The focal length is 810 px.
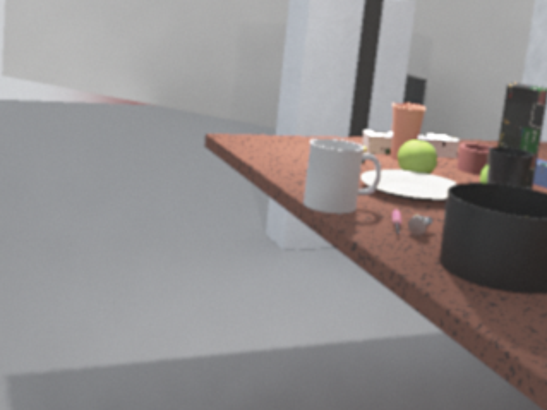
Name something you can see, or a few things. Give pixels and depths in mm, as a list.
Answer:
- cup [405,126]: 1616 mm
- pot [520,241]: 945 mm
- mug [336,175]: 1210 mm

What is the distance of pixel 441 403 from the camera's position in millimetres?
1973

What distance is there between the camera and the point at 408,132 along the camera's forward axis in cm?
162.0

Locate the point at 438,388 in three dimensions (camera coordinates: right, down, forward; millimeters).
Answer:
(415, 460, 2047)

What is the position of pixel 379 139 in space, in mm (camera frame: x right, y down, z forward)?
(224, -137, 1681)

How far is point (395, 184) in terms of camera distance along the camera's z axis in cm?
142.6

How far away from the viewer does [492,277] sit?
96.6 cm

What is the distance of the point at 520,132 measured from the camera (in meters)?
1.414

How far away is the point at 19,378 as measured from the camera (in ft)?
6.318

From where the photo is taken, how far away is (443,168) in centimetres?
161.3

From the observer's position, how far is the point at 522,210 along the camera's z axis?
109.6 centimetres
